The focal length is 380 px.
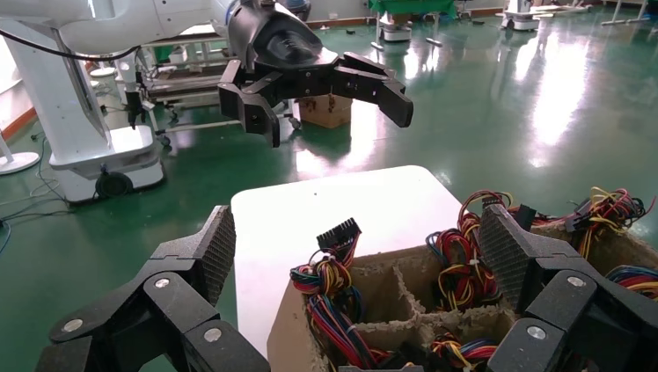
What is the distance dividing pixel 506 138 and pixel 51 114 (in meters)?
2.86

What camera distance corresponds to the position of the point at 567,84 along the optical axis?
3.75m

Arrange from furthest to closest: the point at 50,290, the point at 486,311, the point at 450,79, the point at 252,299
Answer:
the point at 450,79
the point at 50,290
the point at 252,299
the point at 486,311

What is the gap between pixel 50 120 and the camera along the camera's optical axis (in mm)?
1897

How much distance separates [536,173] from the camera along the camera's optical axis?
2448 millimetres

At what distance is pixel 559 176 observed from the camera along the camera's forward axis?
241.6 cm

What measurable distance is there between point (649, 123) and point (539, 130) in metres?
0.92

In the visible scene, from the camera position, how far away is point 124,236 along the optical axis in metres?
2.01

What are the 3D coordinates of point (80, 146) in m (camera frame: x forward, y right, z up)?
(2.031, -1.319, 0.209)

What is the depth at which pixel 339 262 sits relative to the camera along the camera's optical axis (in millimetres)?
401

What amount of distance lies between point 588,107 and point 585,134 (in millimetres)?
561

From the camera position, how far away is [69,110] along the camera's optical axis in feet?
6.28

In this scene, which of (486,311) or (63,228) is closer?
(486,311)

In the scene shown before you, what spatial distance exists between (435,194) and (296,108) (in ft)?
7.84

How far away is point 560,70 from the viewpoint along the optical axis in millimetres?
4133

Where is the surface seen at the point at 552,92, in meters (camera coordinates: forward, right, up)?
(3.590, 2.100, 0.873)

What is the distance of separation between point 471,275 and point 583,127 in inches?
126.84

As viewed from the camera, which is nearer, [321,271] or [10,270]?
[321,271]

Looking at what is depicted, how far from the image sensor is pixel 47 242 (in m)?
1.98

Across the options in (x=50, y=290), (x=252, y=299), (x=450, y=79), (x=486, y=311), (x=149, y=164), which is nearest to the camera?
(x=486, y=311)

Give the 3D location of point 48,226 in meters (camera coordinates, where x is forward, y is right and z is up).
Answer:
(2.090, -1.541, -0.224)

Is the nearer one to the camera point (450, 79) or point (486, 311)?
point (486, 311)

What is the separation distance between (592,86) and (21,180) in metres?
4.83
